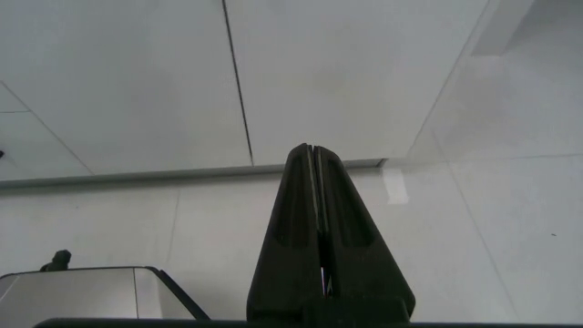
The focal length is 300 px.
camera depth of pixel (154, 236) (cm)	73.6
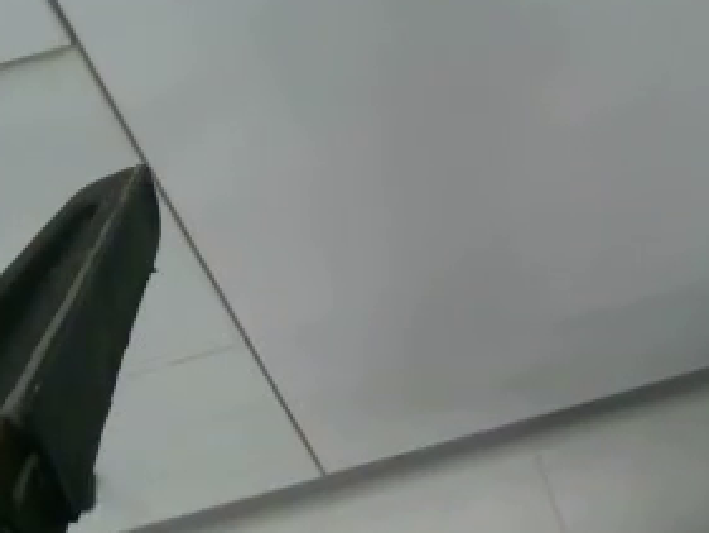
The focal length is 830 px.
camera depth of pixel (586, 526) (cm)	67.2
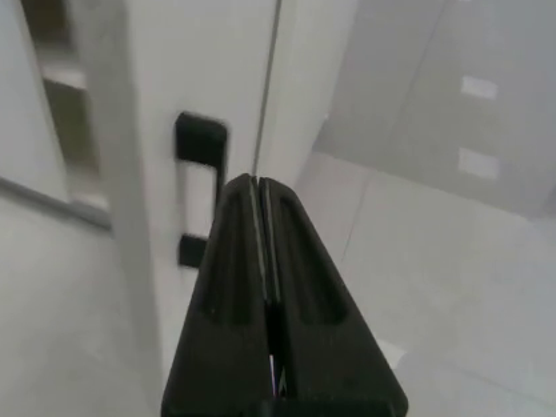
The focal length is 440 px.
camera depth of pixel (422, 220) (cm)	116.2
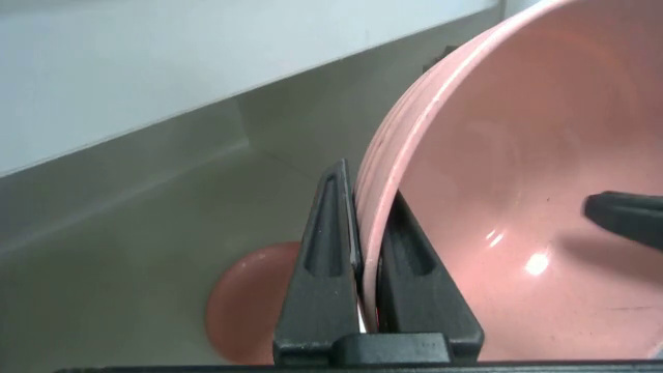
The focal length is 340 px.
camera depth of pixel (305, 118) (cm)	50.8
